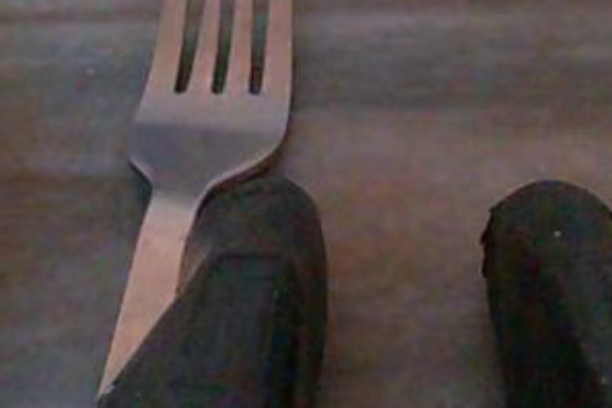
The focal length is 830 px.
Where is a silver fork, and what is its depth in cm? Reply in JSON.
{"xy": [202, 137], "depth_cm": 11.9}
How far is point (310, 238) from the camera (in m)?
0.095
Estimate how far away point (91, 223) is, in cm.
11.5
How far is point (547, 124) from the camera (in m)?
0.128
